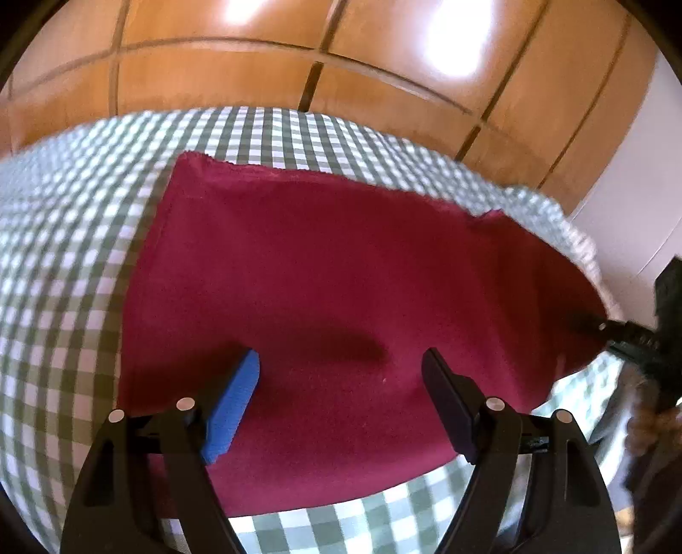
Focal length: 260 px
**Let me know the depth of point x=276, y=483. Report lengths in m. Roughly is fine.**
0.09 m

**Quick check: how far is point x=518, y=149 from point x=276, y=483? Report lengths in m. Roughly is fine.**
0.84 m

**please estimate depth for point x=518, y=149
Report lengths in m. Roughly is fine.**
0.54 m

**What's the camera's distance to point x=317, y=440? Report lengths in m. Roughly is fine.**
0.11 m

